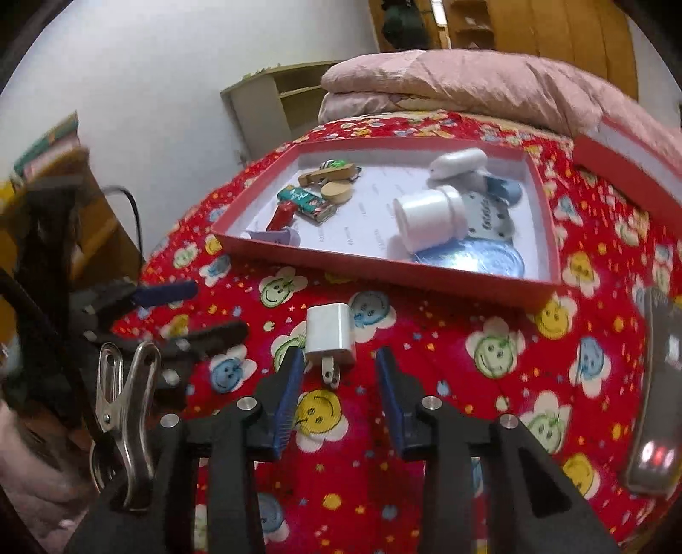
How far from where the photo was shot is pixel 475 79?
18.25 inches

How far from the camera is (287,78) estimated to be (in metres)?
1.171

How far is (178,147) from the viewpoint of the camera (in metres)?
1.041

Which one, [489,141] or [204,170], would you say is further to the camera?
[204,170]

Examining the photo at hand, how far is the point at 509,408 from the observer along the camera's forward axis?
0.108 meters

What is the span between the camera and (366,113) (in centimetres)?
67.4

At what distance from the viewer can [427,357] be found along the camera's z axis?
0.141 metres

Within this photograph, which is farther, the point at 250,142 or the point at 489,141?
the point at 250,142

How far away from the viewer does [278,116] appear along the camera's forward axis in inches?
45.22

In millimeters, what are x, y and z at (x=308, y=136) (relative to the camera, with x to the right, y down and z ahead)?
(-73, -338, 519)

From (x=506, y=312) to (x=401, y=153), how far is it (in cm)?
20.7

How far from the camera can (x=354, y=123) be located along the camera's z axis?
0.513 metres

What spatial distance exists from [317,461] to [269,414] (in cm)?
6.9

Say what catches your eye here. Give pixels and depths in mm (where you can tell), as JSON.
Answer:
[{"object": "metal clip", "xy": [124, 405]}, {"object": "red box tray", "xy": [384, 273], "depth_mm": 164}, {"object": "red toy", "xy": [281, 215], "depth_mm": 236}, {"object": "white jar", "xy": [426, 217], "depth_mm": 156}, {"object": "dark phone", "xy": [659, 392]}, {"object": "red box lid", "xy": [631, 166]}]

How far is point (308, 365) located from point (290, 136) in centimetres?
139.0

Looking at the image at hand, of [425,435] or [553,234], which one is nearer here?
[425,435]

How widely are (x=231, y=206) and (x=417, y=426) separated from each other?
25.3cm

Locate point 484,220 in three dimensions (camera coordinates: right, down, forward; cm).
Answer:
(11.2, -5.2, 17.8)
